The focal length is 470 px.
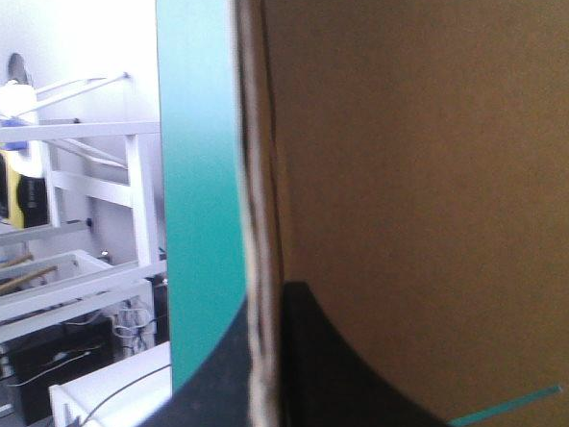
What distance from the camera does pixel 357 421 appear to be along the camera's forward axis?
2.52 inches

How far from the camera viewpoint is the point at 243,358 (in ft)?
0.273

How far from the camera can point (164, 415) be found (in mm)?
67

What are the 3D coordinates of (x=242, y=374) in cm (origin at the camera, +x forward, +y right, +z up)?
(7.8, -0.7, -2.6)

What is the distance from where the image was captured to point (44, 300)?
1279 mm

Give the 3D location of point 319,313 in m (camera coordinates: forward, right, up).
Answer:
(0.099, 0.007, -0.021)

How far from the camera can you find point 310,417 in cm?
6.6

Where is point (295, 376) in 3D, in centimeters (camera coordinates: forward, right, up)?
(8.2, 0.2, -2.8)

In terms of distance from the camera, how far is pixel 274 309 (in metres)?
0.103

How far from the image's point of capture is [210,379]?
77mm

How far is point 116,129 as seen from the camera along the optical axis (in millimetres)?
1270

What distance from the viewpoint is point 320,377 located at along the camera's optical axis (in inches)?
3.03
